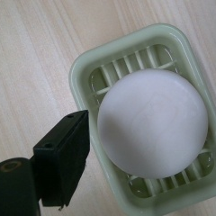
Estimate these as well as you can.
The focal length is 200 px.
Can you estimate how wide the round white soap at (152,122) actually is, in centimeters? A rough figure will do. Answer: 6 centimeters
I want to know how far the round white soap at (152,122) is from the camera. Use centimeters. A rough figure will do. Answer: 11 centimeters
